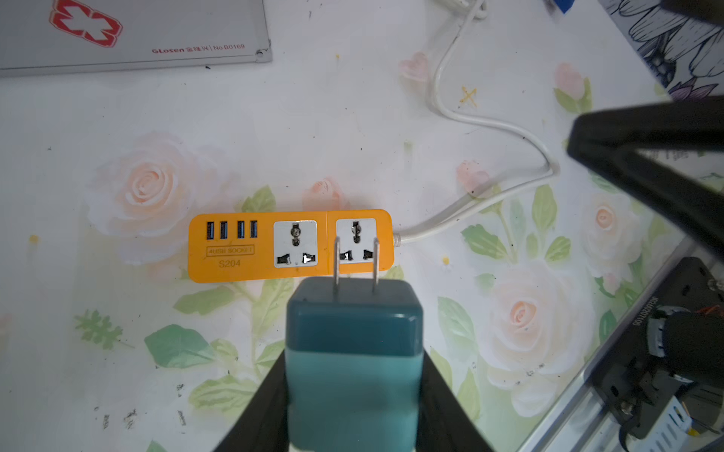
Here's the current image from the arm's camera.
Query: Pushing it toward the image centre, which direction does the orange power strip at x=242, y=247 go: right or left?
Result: Right.
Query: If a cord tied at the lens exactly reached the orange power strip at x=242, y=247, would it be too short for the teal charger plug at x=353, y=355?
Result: No.
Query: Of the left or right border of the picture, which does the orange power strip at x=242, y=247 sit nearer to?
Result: Left.
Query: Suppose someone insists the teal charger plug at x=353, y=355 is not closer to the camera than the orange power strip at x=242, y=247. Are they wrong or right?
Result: Wrong.
